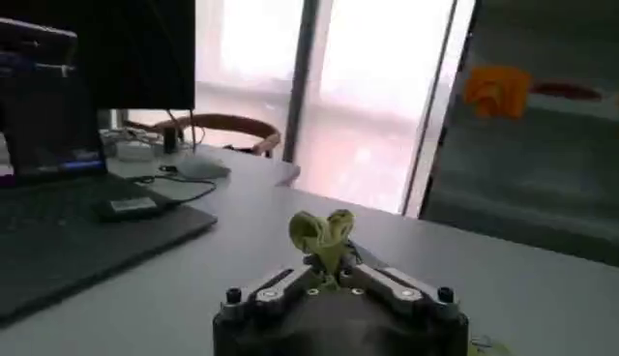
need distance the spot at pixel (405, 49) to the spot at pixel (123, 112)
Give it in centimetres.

It comes to 177.8 centimetres.

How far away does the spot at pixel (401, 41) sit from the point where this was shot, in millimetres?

Looks like 1547 millimetres.

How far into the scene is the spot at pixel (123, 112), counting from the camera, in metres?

Estimated at 2.072 metres.

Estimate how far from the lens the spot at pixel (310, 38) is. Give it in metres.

1.687 metres, roughly.

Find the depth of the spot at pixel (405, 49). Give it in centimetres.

Roughly 155.0 centimetres.

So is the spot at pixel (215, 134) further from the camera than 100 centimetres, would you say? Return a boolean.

true

